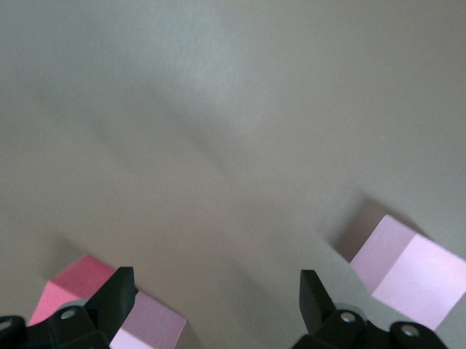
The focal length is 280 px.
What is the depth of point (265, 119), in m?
0.28
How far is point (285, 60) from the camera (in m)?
0.27
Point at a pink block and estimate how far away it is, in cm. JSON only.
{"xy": [410, 273], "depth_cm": 22.5}
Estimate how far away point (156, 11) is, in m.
0.28
